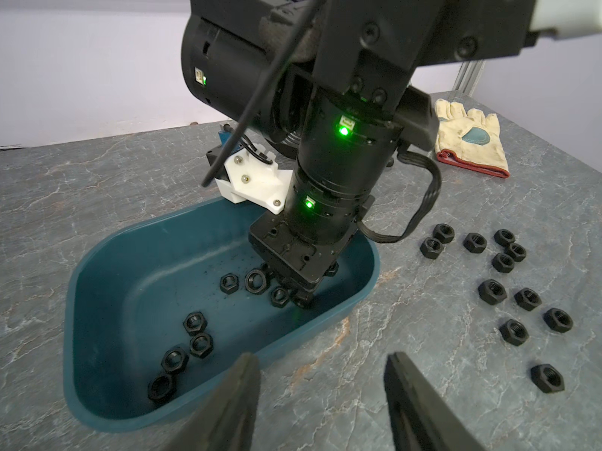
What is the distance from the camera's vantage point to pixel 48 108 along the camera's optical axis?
434 millimetres

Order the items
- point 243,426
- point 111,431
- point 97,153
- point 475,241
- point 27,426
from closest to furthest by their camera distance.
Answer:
point 243,426 < point 111,431 < point 27,426 < point 475,241 < point 97,153

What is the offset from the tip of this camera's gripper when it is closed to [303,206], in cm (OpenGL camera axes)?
(-0.5, 6.1, -7.8)

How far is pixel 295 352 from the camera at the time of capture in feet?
0.800

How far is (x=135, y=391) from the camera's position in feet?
0.724

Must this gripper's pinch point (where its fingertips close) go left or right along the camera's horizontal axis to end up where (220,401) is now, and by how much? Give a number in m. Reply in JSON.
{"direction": "left", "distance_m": 0.029}

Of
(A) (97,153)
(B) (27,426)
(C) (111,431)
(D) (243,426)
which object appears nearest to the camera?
(D) (243,426)

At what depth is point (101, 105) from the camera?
453 mm

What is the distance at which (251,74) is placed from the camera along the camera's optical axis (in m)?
0.132

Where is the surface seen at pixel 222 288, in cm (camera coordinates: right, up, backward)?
(-8.3, -6.3, -27.7)

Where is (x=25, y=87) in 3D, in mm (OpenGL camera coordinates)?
(-412, 195, -408)

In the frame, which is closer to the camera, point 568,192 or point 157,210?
point 157,210

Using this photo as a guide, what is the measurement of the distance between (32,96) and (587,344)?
0.798 meters

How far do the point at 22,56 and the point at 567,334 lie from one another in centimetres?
77.5

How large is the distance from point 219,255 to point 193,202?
10.5 cm

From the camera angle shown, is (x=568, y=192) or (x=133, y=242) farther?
(x=568, y=192)

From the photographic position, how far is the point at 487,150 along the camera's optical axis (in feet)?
1.535

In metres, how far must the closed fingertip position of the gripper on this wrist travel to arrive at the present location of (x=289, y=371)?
0.158

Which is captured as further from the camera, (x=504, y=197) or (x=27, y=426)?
(x=504, y=197)

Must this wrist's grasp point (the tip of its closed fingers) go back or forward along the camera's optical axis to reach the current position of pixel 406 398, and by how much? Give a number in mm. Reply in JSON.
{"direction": "back", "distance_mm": 27}

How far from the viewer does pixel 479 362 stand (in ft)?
0.784

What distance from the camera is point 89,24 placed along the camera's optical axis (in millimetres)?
390

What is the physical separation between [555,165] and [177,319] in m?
0.687

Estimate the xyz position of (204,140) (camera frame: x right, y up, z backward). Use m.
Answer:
(-0.172, 0.144, -0.468)

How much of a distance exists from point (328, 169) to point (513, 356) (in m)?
0.267

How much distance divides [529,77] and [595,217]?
0.354 metres

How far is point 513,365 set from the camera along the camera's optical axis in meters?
0.236
